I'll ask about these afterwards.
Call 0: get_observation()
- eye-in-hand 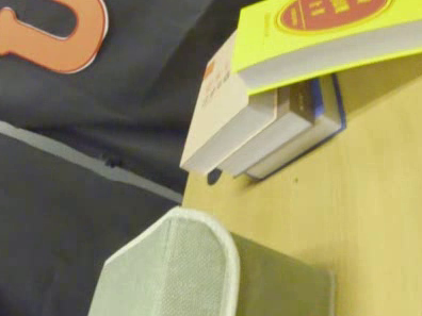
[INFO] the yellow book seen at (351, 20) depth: 31.8cm.
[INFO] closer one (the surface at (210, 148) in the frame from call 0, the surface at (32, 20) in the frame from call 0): The surface at (210, 148) in the frame from call 0.
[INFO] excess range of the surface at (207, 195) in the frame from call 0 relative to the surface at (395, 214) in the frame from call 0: 41.6cm.
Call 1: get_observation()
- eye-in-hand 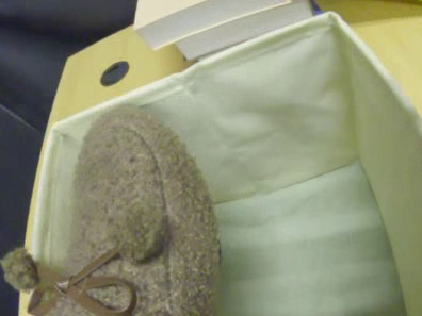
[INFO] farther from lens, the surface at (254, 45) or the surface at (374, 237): The surface at (374, 237).
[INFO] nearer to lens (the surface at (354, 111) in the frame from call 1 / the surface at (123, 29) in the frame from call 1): The surface at (354, 111) in the frame from call 1.
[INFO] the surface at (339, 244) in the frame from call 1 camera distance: 25.4cm.
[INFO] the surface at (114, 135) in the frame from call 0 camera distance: 98.7cm.
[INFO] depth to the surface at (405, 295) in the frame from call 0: 21.7cm.
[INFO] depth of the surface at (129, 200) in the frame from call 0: 101.2cm.
